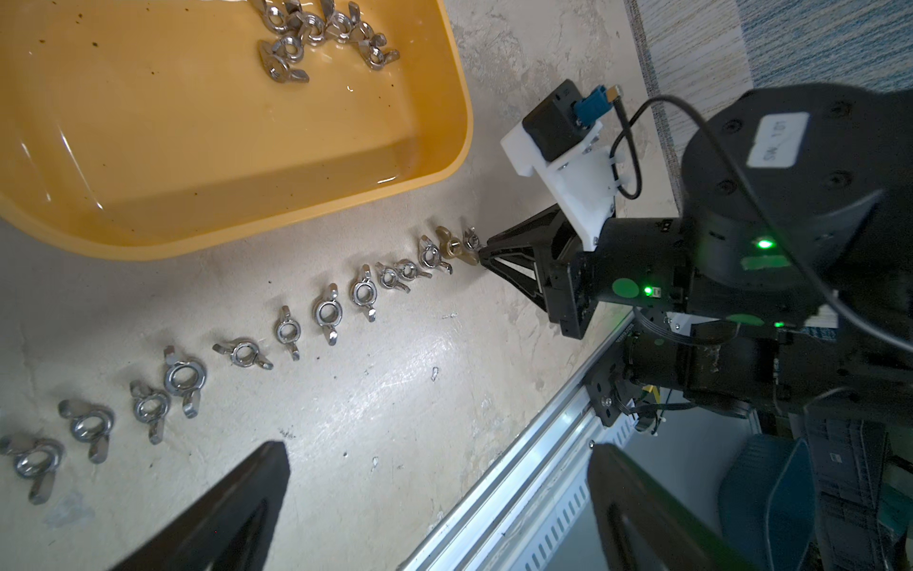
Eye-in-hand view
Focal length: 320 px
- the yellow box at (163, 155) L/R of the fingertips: Left.
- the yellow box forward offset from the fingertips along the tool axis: 14 centimeters.
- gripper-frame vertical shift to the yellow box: 6 centimeters up.
